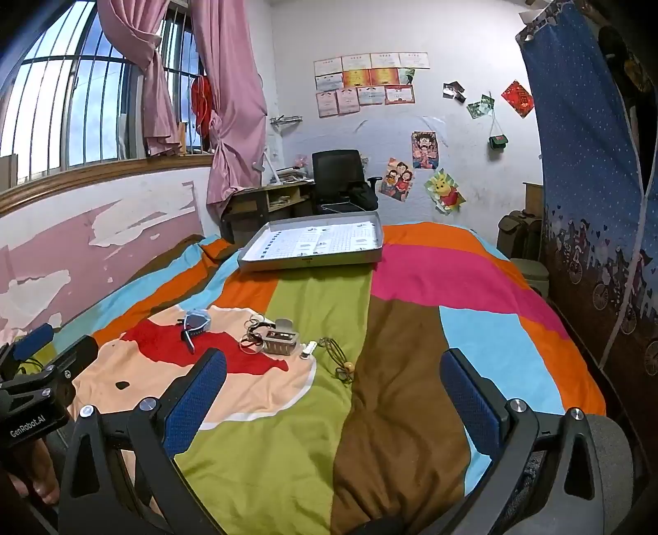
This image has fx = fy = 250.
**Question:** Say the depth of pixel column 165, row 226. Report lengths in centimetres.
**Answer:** ~108cm.

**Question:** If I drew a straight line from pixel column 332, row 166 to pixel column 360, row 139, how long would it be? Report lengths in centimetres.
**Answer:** ~41cm.

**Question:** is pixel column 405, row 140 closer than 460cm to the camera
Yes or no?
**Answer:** Yes.

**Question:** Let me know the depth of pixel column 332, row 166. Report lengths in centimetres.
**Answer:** ~210cm.

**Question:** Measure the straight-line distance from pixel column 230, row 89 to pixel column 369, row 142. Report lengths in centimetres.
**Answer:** ~134cm.

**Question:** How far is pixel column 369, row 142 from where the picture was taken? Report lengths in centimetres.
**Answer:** ~212cm.

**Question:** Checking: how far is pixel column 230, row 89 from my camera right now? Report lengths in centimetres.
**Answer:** ~131cm.

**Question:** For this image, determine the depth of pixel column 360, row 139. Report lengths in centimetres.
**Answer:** ~213cm.

